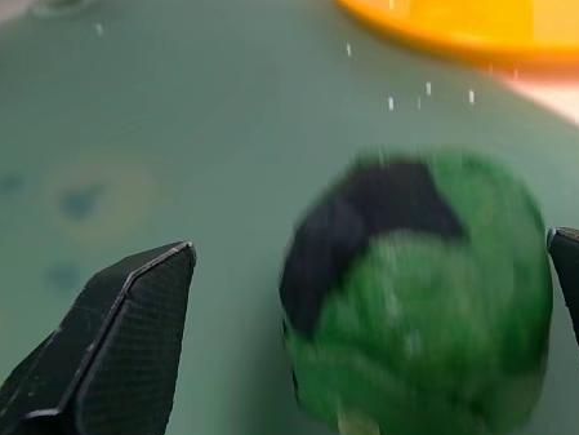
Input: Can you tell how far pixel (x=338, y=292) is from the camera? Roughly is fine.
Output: 9 centimeters
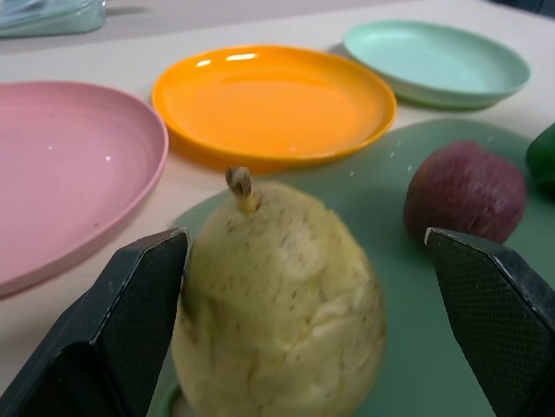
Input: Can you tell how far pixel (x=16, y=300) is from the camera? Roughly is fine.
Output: 15 centimeters
